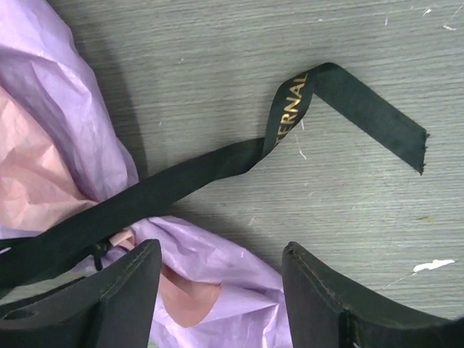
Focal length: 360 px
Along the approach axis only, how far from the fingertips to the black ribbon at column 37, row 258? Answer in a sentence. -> In the pointing direction, the distance still to close between the jaws and the black ribbon at column 37, row 258 is 36 millimeters.
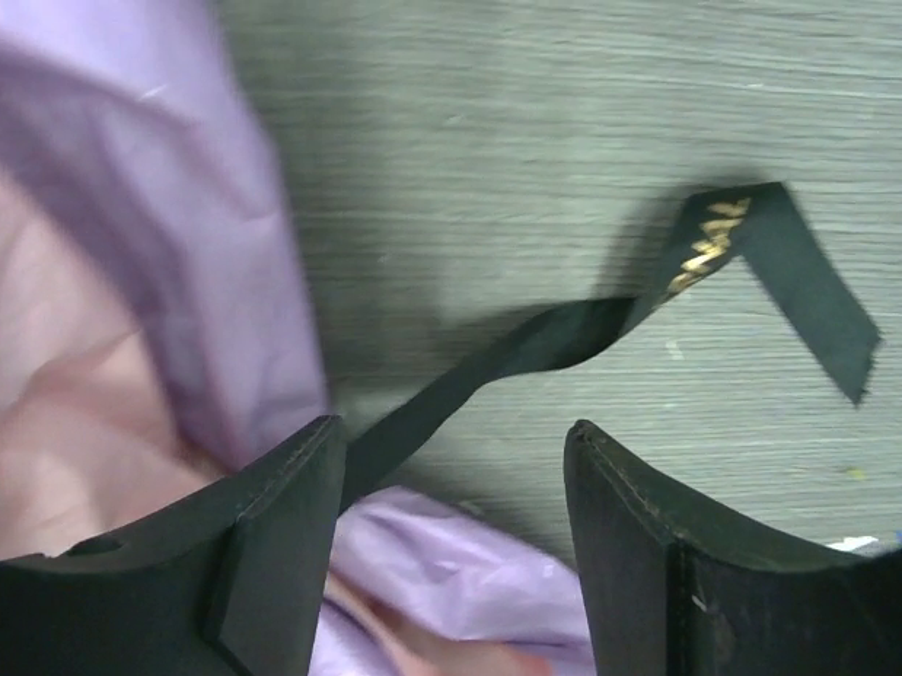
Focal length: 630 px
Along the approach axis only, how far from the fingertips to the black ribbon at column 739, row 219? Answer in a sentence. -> In the pointing direction, the distance still to close between the jaws and the black ribbon at column 739, row 219 is 80 millimeters.
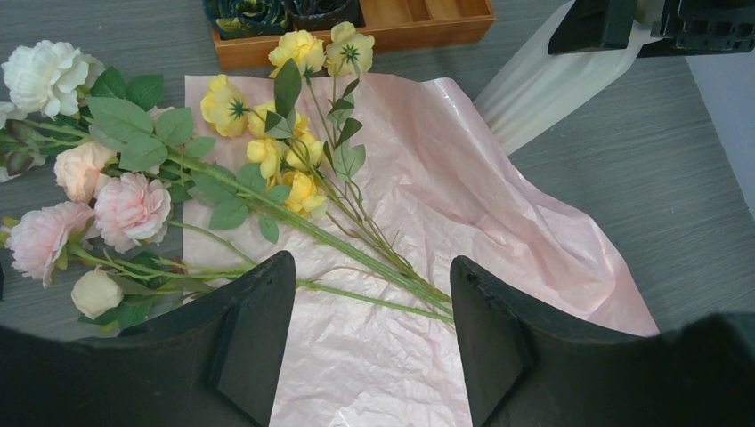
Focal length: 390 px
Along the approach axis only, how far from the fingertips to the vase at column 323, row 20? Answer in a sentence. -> In the pointing direction, the distance still to close between the jaws and the vase at column 323, row 20 is 350 millimeters.
